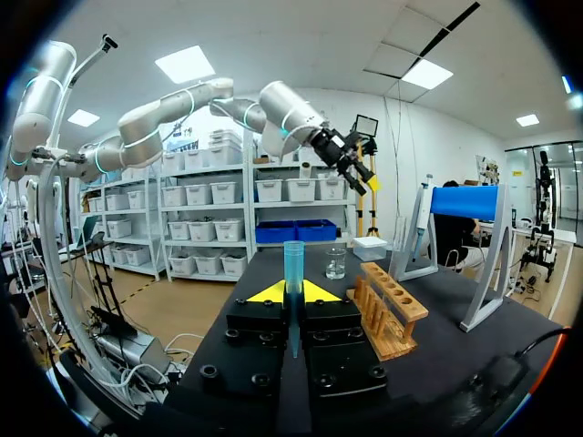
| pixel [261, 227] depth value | 2.26 m. |
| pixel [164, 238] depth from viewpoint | 2.01 m. |
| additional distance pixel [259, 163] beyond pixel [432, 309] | 1.65 m. |
